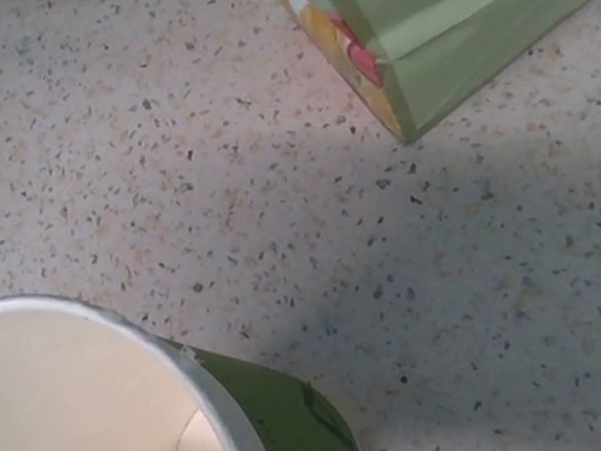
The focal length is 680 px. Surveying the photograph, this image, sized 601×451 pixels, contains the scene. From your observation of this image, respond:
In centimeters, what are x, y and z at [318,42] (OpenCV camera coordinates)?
(0.5, -5.3, 20.7)

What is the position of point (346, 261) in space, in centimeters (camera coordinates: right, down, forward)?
(1.4, 1.2, 21.5)

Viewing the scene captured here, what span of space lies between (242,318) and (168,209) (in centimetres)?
5.0

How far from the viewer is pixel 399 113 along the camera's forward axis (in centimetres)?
19.4

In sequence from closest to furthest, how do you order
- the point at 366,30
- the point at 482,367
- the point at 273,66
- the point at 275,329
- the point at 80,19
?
the point at 366,30 → the point at 482,367 → the point at 275,329 → the point at 273,66 → the point at 80,19

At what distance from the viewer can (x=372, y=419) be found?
199 millimetres

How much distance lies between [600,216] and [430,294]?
50 mm

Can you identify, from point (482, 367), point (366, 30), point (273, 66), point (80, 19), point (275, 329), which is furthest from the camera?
point (80, 19)

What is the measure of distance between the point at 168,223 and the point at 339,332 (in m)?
0.075

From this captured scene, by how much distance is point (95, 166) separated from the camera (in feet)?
0.849

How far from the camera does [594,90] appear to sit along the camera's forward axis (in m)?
0.201

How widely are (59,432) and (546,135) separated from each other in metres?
0.156

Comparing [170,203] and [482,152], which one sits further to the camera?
[170,203]

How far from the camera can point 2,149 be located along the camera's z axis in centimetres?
27.8

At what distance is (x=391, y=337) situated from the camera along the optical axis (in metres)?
0.204

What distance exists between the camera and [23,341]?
122 millimetres

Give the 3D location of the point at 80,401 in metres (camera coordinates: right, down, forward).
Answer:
(-0.050, 0.040, 0.149)

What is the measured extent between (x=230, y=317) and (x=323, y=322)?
33 mm

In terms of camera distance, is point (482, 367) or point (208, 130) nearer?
point (482, 367)

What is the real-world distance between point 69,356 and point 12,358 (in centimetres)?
1.1

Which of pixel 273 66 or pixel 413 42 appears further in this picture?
pixel 273 66

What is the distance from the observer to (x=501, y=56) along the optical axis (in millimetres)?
196

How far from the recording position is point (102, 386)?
15.0 centimetres
